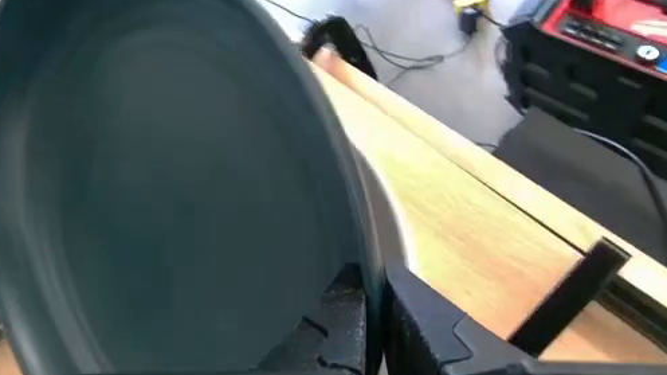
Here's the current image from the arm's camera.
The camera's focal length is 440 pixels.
shallower of the spot at pixel [583, 105] and the spot at pixel [548, 174]: the spot at pixel [548, 174]
the spot at pixel [591, 120] camera range: 93 cm
the spot at pixel [642, 274] depth from viewpoint: 27 cm
the spot at pixel [482, 300] distance from lens: 32 cm
the spot at pixel [90, 164] or the spot at pixel [384, 164] nearer camera: the spot at pixel [90, 164]
true distance the spot at pixel [90, 164] to the spot at pixel [384, 164]: 25 cm
3D distance between the spot at pixel [642, 274] and the spot at pixel [591, 120]: 78 cm
